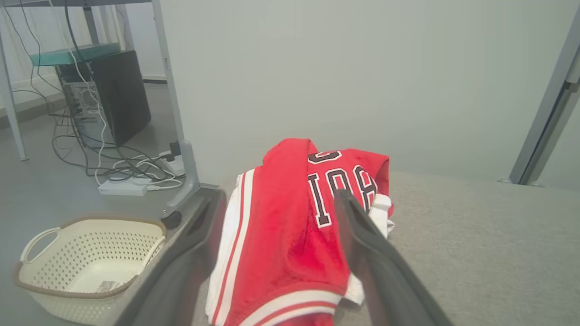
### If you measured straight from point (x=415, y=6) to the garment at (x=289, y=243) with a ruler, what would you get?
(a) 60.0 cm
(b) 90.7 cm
a

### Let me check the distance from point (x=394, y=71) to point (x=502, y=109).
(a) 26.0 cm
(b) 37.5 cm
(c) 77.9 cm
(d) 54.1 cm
a

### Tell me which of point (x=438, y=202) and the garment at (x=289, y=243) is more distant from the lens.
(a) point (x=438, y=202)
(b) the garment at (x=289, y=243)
a

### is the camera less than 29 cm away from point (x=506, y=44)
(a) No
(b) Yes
a

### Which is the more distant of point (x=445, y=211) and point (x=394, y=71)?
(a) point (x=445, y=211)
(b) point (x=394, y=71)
b

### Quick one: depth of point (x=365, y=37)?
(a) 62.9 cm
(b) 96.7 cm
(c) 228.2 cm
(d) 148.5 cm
a

